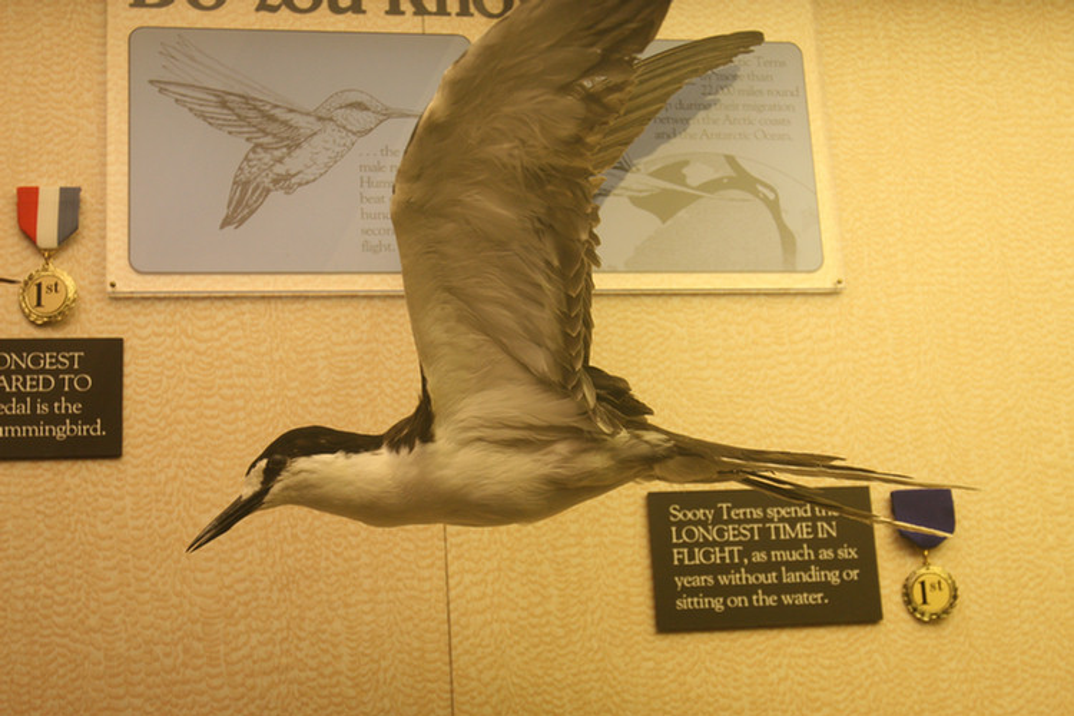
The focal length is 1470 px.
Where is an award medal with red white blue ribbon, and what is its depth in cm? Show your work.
Pixel: (47, 238)
Endpoints: (46, 322), (49, 186)
Span in pixels = sqrt((49 - 46)**2 + (322 - 186)**2) = 136 px
Physical span ~ 9.1 cm
Depth = focal length * physical span / span in pixels = 1470 * 9.1 / 136 = 98.4 cm
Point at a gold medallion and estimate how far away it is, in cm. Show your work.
Pixel: (47, 294)
Endpoints: (36, 322), (57, 268)
Span in pixels = sqrt((57 - 36)**2 + (322 - 268)**2) = 58 px
Physical span ~ 3.9 cm
Depth = focal length * physical span / span in pixels = 1470 * 3.9 / 58 = 98.8 cm
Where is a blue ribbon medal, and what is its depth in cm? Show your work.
Pixel: (927, 577)
Endpoints: (922, 490), (932, 620)
Span in pixels = sqrt((932 - 922)**2 + (620 - 490)**2) = 130 px
Physical span ~ 9.0 cm
Depth = focal length * physical span / span in pixels = 1470 * 9.0 / 130 = 101.8 cm
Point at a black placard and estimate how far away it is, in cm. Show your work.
Pixel: (761, 562)
Endpoints: (655, 556), (875, 567)
Span in pixels = sqrt((875 - 655)**2 + (567 - 556)**2) = 220 px
Physical span ~ 15.1 cm
Depth = focal length * physical span / span in pixels = 1470 * 15.1 / 220 = 100.9 cm
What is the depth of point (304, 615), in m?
0.97
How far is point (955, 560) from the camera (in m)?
1.02
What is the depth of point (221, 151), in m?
1.01
